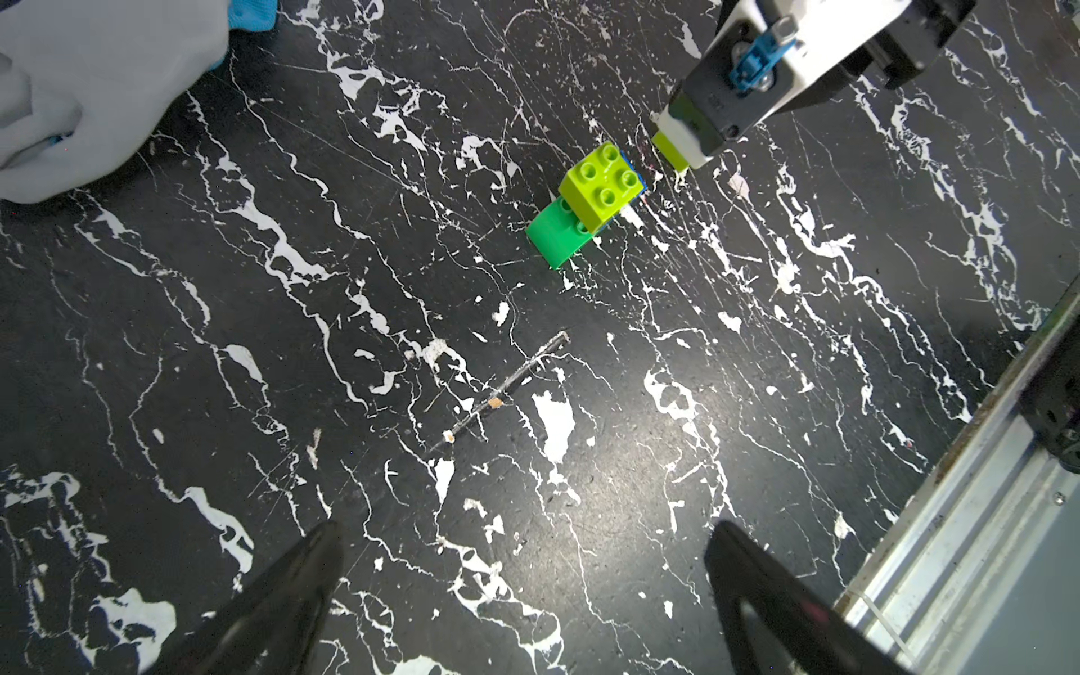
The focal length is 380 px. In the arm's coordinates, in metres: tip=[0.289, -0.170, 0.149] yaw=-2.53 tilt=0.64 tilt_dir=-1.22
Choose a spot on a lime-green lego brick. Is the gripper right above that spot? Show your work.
Lime-green lego brick: at (602, 186)
Going straight down, the gripper lands at: (486, 455)
Error right in the picture ≈ 0.055 m
Error up in the picture ≈ 0.135 m
Picture right, in the arm's axes = (cos(yaw), sin(yaw)) = (cos(-2.53), sin(-2.53)) = (-0.819, -0.574)
Picture up, in the arm's axes = (-sin(yaw), cos(yaw)) = (0.574, -0.819)
Move = error right × picture right + error up × picture up = 0.055 × (-0.819, -0.574) + 0.135 × (0.574, -0.819) = (0.032, -0.142) m
Goal = tip + move = (0.289, -0.170) + (0.032, -0.142) = (0.321, -0.312) m
Length of the move = √(0.032² + (-0.142)²) = 0.146 m
Lined up (within 0.02 m)? 0.146 ≥ 0.02, so no
